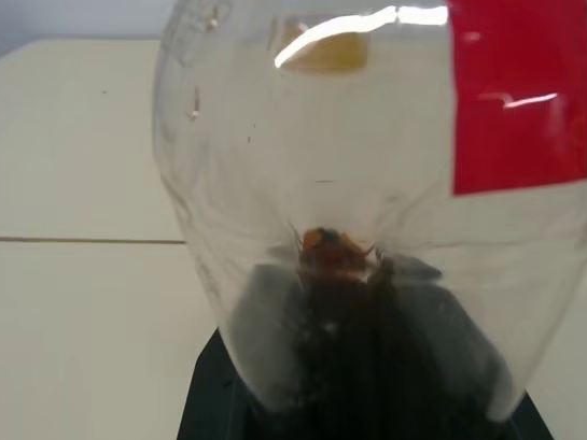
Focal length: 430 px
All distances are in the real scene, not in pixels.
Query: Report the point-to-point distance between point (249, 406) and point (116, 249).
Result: 146 mm
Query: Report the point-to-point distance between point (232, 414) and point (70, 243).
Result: 163 mm
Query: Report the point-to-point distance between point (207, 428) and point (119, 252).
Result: 143 mm
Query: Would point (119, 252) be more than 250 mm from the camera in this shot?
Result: No
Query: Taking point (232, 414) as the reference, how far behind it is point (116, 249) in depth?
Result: 128 mm
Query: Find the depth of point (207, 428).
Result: 59 mm
